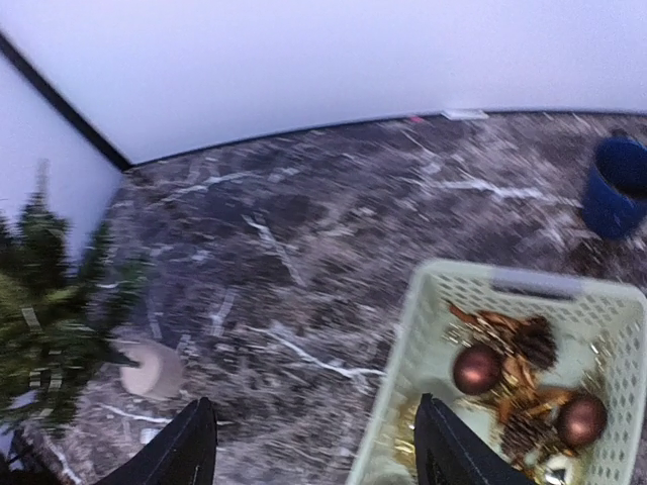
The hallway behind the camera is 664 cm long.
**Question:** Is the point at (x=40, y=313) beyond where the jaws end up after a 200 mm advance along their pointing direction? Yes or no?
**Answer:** No.

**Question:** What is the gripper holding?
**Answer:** Nothing that can be seen.

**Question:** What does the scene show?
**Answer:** A dark marbled surface with pale veins sits against plain white walls. A pale bin at the lower right holds dark round balls, pinecone-like pieces and orange-brown bits, and a dark blue container stands near the right edge. Green foliage with a pale base is on the left, and two black gripper fingers show at the bottom.

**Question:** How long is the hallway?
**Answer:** The hallway is 664 cm long.

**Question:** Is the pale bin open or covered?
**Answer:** The pale bin is open at the top.

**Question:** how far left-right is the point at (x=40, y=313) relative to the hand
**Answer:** Left by 230 mm.

